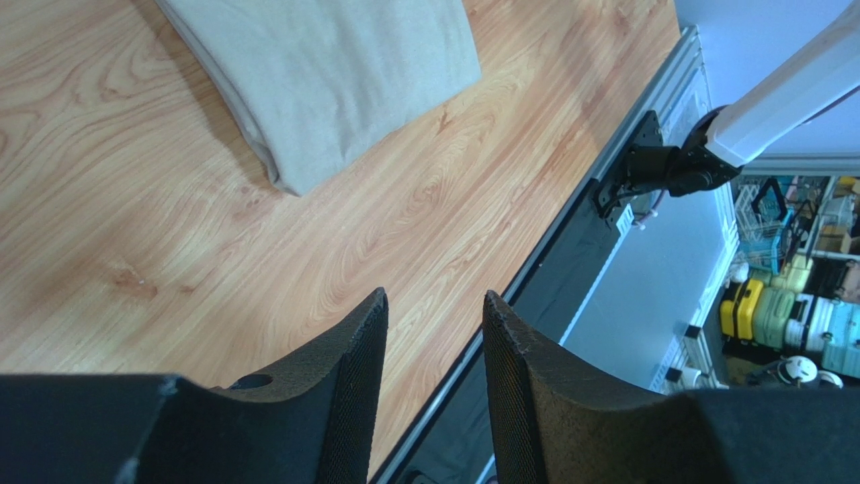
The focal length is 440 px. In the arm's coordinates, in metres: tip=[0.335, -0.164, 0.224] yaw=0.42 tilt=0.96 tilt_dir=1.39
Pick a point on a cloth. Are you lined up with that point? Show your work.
Cloth: at (330, 69)
Spot straight below the gripper: (248, 239)
Gap right in the image ~ 0.062 m
Gap up in the image ~ 0.128 m
Image right, in the arm's axes = (cos(yaw), sin(yaw)) = (cos(0.42), sin(0.42)) = (0.913, 0.408)
Image up, in the arm's axes = (-sin(yaw), cos(yaw)) = (-0.408, 0.913)
Move = gap right * image right + gap up * image up = 0.062 * (0.913, 0.408) + 0.128 * (-0.408, 0.913) = (0.004, 0.142) m
Goal = tip + move = (0.335, -0.164) + (0.004, 0.142) = (0.339, -0.022) m
Length of the move = sqrt(0.004**2 + 0.142**2) = 0.142 m
Lined up (within 0.02 m)? 0.142 >= 0.02, so no
